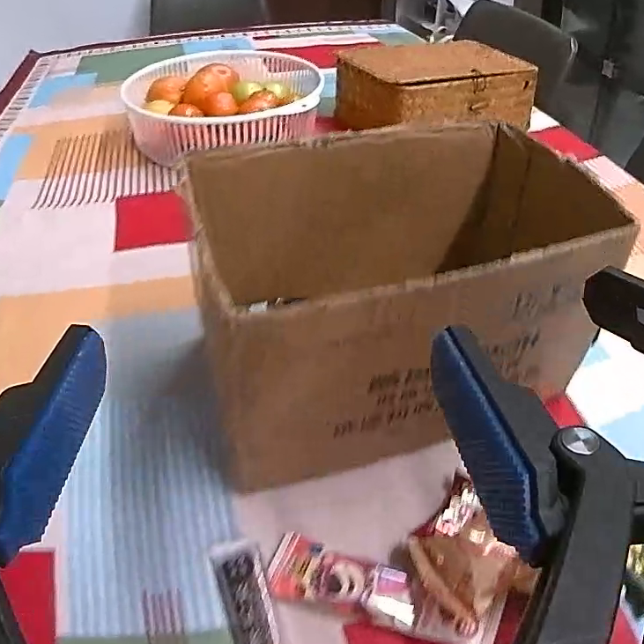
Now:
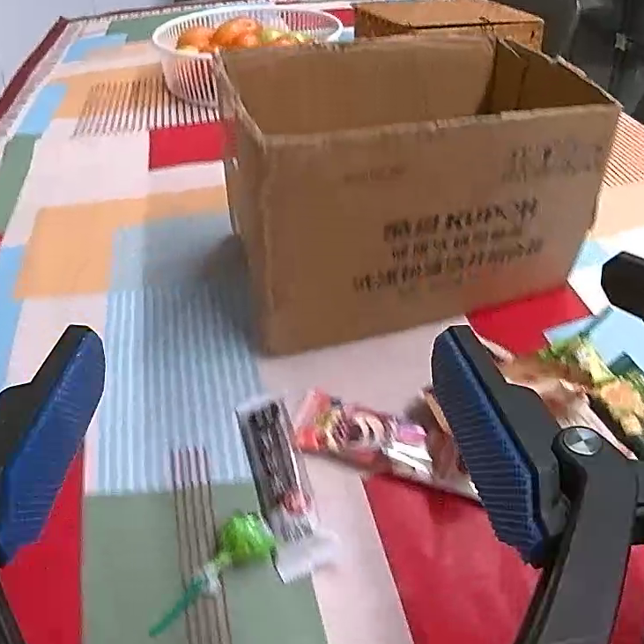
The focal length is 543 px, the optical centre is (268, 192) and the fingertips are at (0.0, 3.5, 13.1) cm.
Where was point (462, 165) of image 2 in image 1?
[459, 314]
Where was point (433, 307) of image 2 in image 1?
[421, 436]
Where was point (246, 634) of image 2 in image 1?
out of view
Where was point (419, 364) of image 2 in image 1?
[404, 501]
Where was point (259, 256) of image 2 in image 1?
[229, 409]
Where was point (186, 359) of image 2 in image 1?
[156, 488]
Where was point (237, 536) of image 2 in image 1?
out of view
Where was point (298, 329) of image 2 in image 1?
[274, 470]
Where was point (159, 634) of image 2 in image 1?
out of view
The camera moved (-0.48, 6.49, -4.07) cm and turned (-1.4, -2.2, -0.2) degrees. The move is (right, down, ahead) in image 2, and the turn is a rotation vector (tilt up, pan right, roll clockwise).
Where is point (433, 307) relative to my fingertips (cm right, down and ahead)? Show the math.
Same point in image 1: (421, 436)
Lens distortion: too large to triangulate
Estimated depth ≈ 33.1 cm
Right of the camera ≈ 10.6 cm
Down from the camera ≈ 7.4 cm
From the fingertips = (right, down, depth) - fingertips = (10.6, 7.4, 33.1) - (0.0, 3.5, 13.1) = (10.6, 3.9, 20.0) cm
Between the fingers? no
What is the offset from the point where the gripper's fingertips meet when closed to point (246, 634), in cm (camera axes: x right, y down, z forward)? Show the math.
Same point in image 1: out of view, so can't triangulate
Estimated depth ≈ 18.1 cm
Right of the camera ≈ -1.0 cm
Down from the camera ≈ 19.6 cm
From the fingertips = (right, down, depth) - fingertips = (-1.0, 19.6, 18.1) - (0.0, 3.5, 13.1) = (-1.0, 16.1, 5.0) cm
Between the fingers? no
